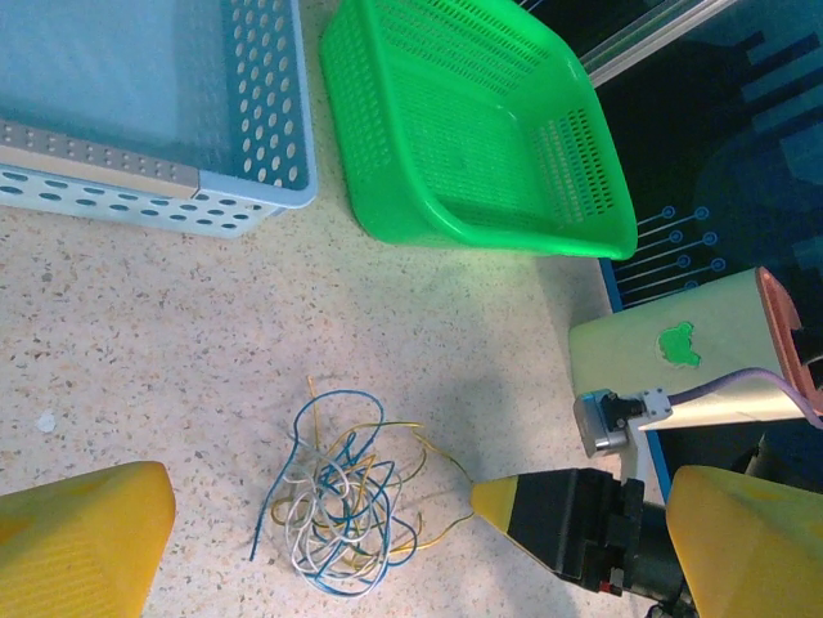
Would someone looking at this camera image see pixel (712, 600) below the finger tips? Yes.
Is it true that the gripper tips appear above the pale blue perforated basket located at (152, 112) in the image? No.
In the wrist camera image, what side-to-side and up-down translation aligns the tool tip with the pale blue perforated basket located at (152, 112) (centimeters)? Left by 16.5 cm, then up by 4.1 cm.
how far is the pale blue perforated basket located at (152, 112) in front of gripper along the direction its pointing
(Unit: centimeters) Roughly 25.5 cm.
